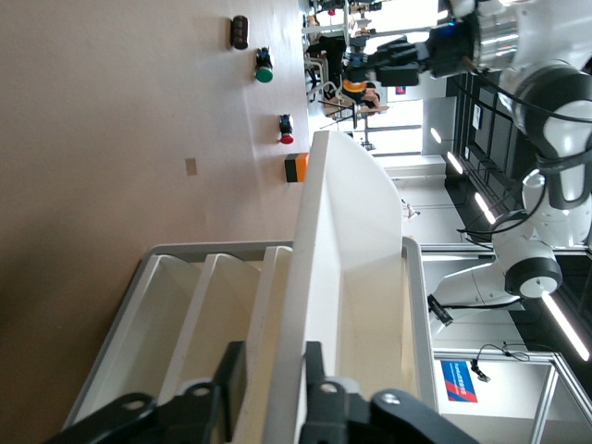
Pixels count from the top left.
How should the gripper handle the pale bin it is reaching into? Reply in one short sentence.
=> Grip it gently by a wall or rim and keep it level while moving it.
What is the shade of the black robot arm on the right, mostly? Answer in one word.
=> White, not black.
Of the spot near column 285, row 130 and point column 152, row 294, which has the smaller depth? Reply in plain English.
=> I'd say point column 152, row 294.
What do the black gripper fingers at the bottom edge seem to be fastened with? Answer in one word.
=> Screws
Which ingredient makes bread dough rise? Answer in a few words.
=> Yeast, usually.
